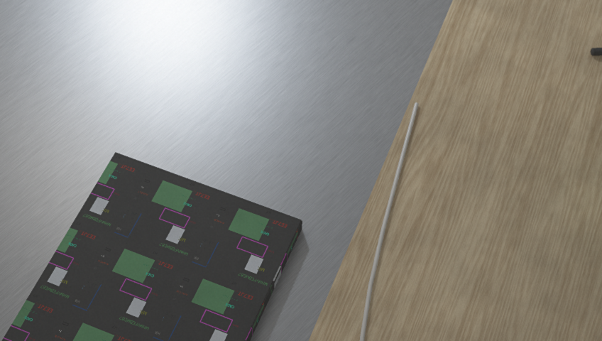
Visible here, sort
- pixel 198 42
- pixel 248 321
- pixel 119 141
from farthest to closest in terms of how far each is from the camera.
pixel 198 42 → pixel 119 141 → pixel 248 321

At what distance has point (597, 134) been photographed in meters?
0.87

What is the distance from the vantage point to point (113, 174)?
32.59 inches

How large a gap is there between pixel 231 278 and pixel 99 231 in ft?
0.37

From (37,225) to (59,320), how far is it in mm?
94

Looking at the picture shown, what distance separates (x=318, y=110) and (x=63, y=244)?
0.798ft

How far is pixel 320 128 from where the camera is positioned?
872mm

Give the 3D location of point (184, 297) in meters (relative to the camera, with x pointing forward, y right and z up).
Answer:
(0.772, -0.087, -0.095)

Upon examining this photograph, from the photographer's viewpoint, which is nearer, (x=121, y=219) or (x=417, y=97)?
(x=121, y=219)

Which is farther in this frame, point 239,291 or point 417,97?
point 417,97

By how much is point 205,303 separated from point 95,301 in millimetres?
82

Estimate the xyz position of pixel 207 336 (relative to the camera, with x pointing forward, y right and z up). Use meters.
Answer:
(0.755, -0.069, -0.122)

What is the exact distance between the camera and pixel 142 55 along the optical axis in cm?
91.0

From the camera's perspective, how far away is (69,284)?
776mm

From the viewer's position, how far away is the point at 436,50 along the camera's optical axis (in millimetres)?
916

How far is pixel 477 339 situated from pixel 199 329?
20.8 centimetres

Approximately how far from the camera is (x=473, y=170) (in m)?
0.85

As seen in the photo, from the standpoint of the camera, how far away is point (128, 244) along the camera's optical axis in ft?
2.61

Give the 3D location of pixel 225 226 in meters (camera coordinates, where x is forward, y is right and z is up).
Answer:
(0.804, -0.059, -0.044)

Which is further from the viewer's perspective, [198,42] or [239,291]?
[198,42]

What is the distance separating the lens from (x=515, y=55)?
914mm

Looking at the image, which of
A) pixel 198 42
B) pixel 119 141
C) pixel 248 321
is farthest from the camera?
pixel 198 42

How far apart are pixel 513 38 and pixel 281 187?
0.26 m
